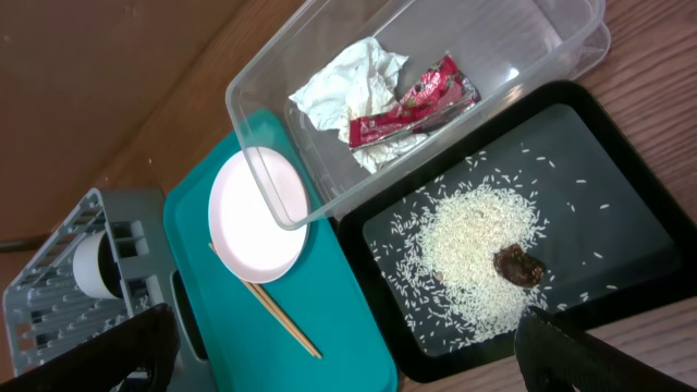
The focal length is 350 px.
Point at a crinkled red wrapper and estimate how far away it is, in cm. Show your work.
Location: (443, 88)
Opposite edges: (363, 147), (464, 77)
Apparent size = √((464 - 363)² + (147 - 77)²) = 123 px
Real size ≈ 12.0 cm
Distance = focal length · real size / apparent size = 350 · 12.0 / 123 = 34.1 cm
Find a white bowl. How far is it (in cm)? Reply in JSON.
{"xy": [257, 248], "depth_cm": 50.6}
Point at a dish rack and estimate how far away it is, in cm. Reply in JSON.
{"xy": [57, 317], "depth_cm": 80.5}
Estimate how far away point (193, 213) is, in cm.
58.5
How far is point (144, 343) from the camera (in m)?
0.080
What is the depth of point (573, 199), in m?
0.308
